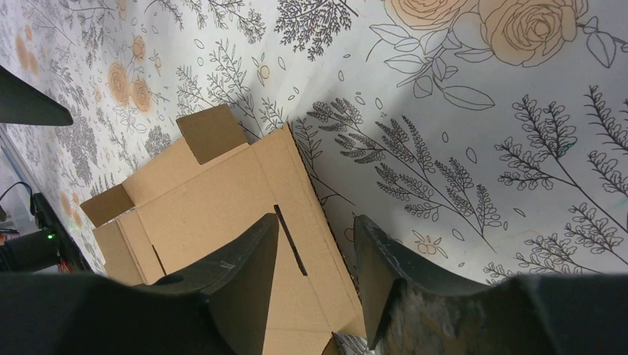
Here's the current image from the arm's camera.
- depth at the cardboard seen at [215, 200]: 24.0 centimeters.
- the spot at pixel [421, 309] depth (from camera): 5.2 centimeters.
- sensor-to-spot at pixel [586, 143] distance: 11.1 centimeters.
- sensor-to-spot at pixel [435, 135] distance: 14.0 centimeters.
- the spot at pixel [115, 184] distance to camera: 35.9 centimeters.
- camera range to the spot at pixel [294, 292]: 22.0 centimeters.
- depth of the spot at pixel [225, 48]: 20.4 centimeters.
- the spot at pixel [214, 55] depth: 21.2 centimeters.
